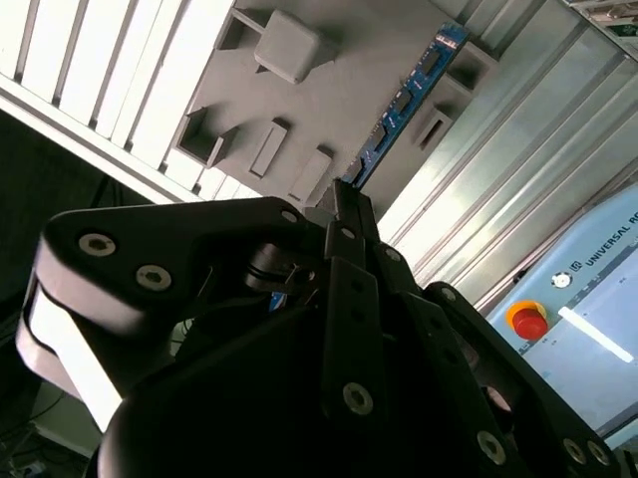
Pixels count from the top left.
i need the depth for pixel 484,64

The camera is 11.2 inches from pixel 484,64.

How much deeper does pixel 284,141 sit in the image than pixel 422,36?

2.1 inches.

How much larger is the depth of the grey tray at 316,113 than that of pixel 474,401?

10.8 inches, approximately.

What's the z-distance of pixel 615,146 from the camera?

Pixel 615,146 sits about 13.2 inches away.

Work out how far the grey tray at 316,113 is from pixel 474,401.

roughly 12.2 inches

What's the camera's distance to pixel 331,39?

12.6 inches or so.

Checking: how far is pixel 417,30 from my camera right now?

The camera is 12.2 inches from pixel 417,30.

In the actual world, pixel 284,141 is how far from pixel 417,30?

5.7 inches

